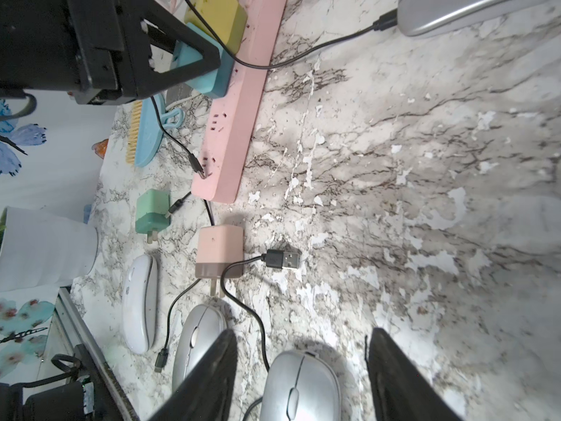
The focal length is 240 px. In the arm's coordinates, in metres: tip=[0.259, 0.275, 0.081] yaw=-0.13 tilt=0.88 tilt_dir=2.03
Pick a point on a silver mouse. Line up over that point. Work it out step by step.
Silver mouse: pixel (300, 387)
Going straight down, the gripper lands at: (361, 316)
Error right in the picture ≈ -0.036 m
Error up in the picture ≈ -0.041 m
Picture right, in the arm's axes = (cos(yaw), sin(yaw)) = (cos(-0.13), sin(-0.13)) = (0.992, -0.130)
Picture up, in the arm's axes = (-sin(yaw), cos(yaw)) = (0.130, 0.992)
Move = error right × picture right + error up × picture up = -0.036 × (0.992, -0.130) + (-0.041) × (0.130, 0.992) = (-0.041, -0.036) m
New position = tip + move = (0.259, 0.275) + (-0.041, -0.036) = (0.218, 0.239) m
Distance to move = √((-0.041)² + (-0.036)²) = 0.055 m
Lined up before moving (within 0.02 m)? 0.055 ≥ 0.02, so no
